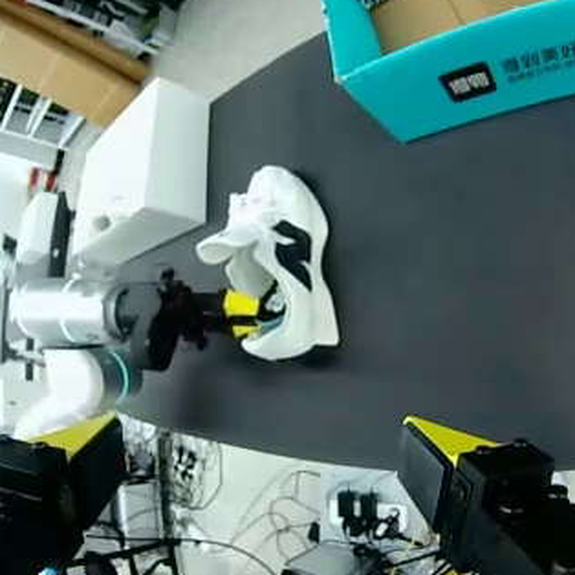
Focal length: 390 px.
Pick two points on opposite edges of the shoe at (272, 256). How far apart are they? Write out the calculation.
Real span ~ 22.5 cm
Edge pixels: (242, 194), (315, 344)
Apparent span = sqrt((315 - 242)**2 + (344 - 194)**2) = 167 px
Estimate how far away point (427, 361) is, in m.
0.411
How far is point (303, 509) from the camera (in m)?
1.357
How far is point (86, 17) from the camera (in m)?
2.628
